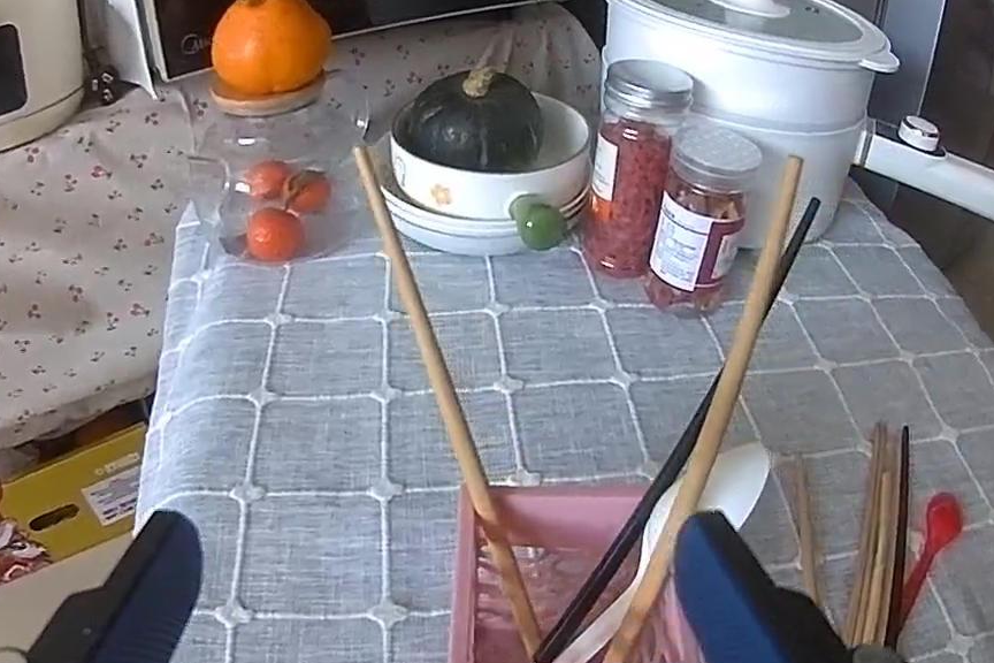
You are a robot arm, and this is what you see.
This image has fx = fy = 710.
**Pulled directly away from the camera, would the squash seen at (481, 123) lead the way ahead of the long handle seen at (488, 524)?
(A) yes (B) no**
(A) yes

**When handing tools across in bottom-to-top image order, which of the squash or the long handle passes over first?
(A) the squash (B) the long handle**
(B) the long handle

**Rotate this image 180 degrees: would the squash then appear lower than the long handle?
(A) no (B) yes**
(B) yes

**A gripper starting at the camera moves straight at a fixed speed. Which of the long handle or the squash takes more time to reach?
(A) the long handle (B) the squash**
(B) the squash

